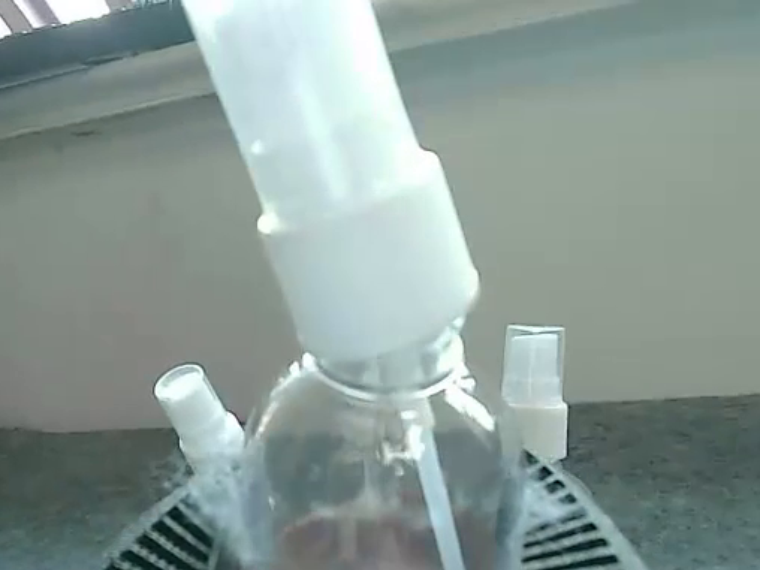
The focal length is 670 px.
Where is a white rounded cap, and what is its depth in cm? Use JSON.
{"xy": [210, 433], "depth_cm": 23.2}
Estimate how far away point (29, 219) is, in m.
0.502
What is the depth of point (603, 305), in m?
0.418
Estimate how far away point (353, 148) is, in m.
0.088
